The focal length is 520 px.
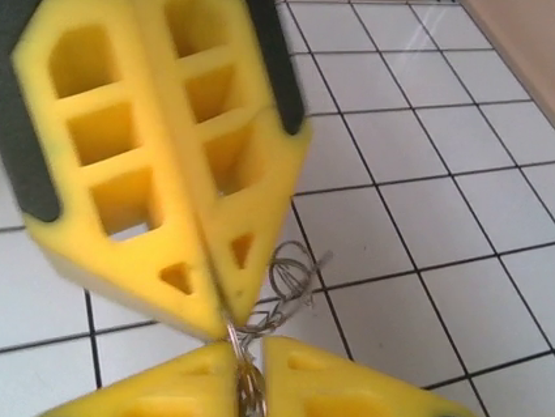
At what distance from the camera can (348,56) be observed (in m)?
0.657

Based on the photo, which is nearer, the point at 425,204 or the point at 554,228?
the point at 425,204

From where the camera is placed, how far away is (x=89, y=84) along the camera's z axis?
8.8cm

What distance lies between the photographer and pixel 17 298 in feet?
1.262

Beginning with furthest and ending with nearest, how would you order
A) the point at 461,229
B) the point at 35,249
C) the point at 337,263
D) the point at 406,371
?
the point at 461,229
the point at 337,263
the point at 406,371
the point at 35,249

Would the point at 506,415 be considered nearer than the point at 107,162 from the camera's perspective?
No

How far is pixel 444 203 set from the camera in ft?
1.857

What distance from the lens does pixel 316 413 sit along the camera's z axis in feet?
0.242

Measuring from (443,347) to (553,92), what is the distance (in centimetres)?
45.9

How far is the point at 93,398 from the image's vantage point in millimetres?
70

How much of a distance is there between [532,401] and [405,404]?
468 mm

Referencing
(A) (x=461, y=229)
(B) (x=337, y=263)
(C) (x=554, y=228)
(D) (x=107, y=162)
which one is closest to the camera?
(D) (x=107, y=162)

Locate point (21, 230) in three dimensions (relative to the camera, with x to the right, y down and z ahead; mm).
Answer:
(-212, 19, 413)

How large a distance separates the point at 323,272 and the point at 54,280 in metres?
0.231

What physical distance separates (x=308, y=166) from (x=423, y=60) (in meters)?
0.277

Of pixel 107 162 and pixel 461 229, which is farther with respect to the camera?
pixel 461 229

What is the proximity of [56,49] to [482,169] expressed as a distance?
1.973 feet

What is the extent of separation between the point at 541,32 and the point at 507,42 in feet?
0.189

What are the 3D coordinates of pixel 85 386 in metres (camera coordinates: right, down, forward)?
(-0.138, 0.128, 0.368)

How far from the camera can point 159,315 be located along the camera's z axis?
92 mm

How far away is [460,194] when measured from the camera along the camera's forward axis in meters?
0.580

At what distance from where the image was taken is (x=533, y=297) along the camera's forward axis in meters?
0.531

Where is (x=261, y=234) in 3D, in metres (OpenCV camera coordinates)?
(-0.003, 0.004, 0.090)
